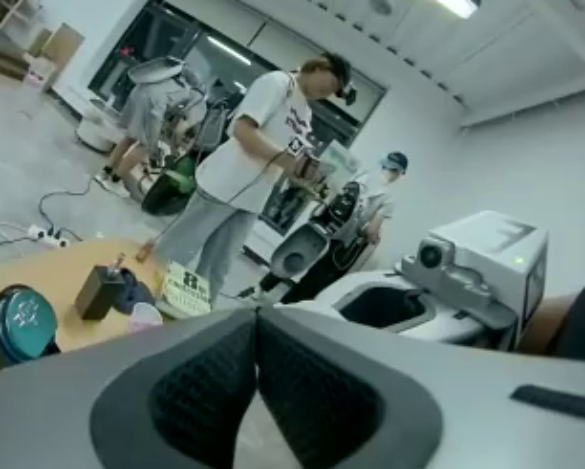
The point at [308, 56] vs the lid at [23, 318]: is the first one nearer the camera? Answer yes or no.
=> No.
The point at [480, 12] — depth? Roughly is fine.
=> 1.6 meters.
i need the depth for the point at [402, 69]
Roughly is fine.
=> 3.0 meters.
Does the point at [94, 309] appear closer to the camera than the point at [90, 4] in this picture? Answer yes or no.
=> Yes.
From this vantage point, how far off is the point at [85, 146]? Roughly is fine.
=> 2.5 meters.
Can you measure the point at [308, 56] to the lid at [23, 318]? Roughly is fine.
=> 3.7 meters.
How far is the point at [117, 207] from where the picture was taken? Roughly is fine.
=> 2.1 meters.
